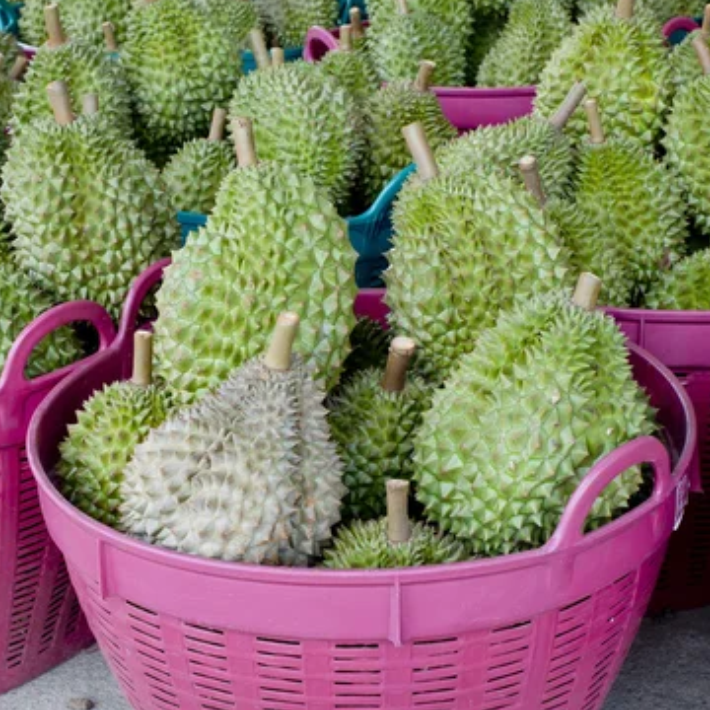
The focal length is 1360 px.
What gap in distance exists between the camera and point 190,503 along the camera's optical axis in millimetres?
1992

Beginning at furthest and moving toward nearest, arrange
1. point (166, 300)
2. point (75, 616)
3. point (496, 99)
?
point (496, 99)
point (75, 616)
point (166, 300)

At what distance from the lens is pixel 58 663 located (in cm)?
293

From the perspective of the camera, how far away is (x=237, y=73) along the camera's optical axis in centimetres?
349

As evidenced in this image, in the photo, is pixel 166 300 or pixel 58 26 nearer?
pixel 166 300

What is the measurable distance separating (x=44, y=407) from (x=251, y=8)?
1835 mm

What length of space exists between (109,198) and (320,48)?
159 cm

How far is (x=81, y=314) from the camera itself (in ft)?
8.23

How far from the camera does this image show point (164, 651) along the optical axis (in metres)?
2.02

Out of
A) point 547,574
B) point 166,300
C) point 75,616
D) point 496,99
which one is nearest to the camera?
point 547,574

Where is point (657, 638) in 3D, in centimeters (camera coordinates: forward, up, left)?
(294, -62, -66)

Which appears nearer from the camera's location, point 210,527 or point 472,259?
point 210,527

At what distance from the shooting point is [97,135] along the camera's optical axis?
2.76 meters

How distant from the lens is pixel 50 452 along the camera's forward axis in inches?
92.9

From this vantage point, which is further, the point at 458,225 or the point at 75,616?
the point at 75,616

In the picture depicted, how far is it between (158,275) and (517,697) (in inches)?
45.1

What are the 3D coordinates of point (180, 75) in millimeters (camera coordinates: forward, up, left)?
(3382, 691, 431)

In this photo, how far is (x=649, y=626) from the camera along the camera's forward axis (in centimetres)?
299

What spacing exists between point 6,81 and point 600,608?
2.07 meters

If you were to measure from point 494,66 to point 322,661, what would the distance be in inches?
88.0

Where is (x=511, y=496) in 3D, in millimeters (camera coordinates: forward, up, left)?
(2046, -213, -237)

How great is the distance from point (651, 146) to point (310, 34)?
1.05 metres

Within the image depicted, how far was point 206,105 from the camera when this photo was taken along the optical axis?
3.44 metres
